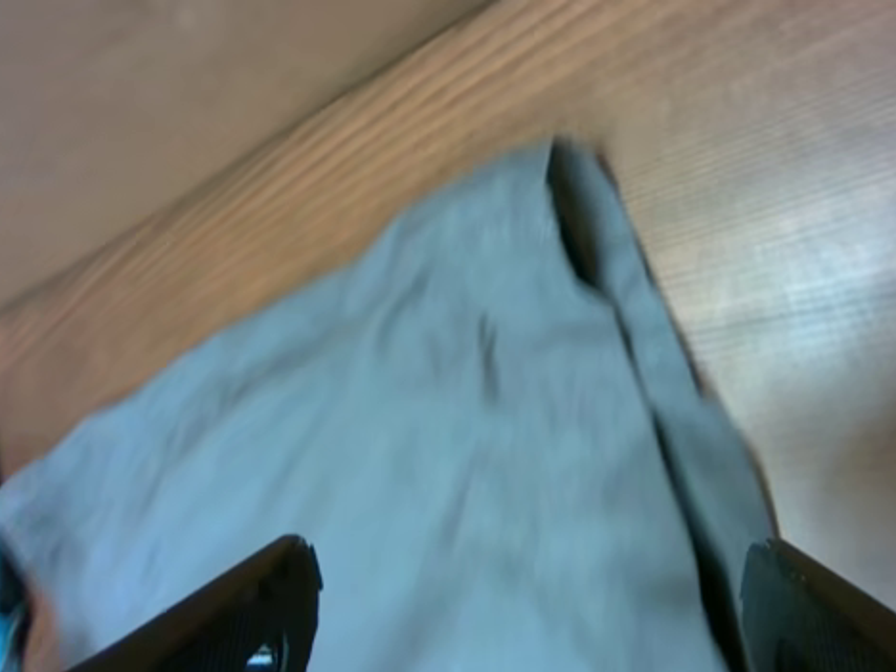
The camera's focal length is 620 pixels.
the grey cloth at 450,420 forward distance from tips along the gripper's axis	0.18 m
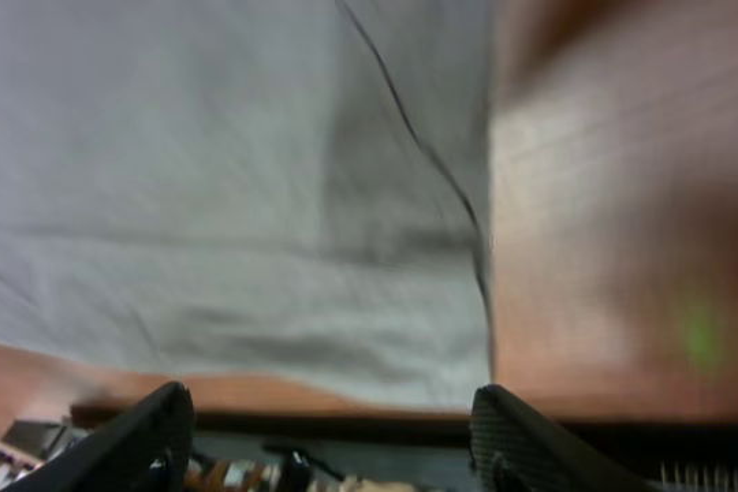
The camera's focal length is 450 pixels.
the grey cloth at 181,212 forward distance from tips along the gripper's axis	0.10 m
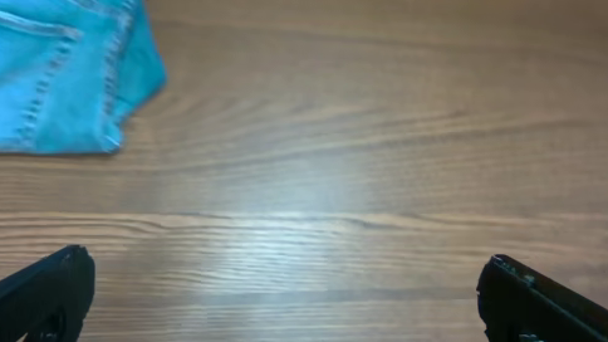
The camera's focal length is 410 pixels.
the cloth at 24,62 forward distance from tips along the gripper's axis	0.28 m
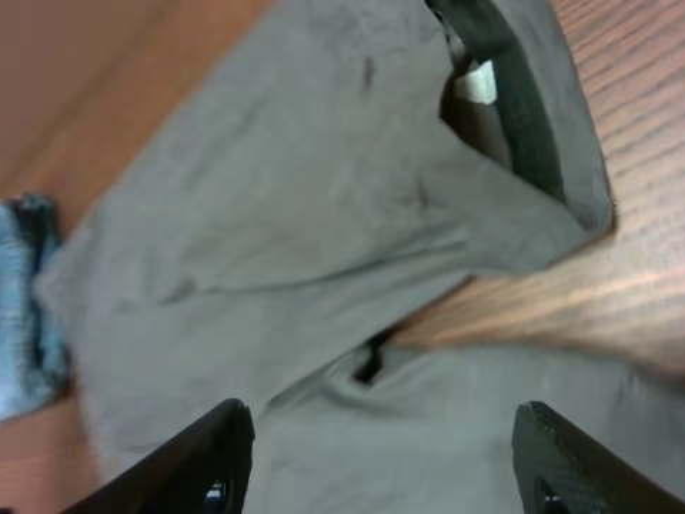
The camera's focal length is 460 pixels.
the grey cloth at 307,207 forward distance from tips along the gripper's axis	0.24 m
